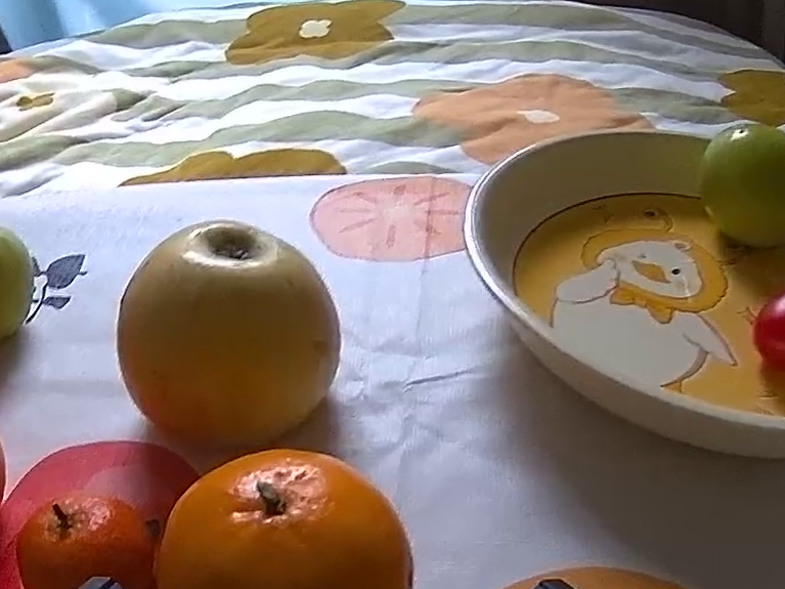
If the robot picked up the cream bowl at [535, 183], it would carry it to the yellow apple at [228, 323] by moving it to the left in the frame.
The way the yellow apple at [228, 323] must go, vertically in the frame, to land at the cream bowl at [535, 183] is up.
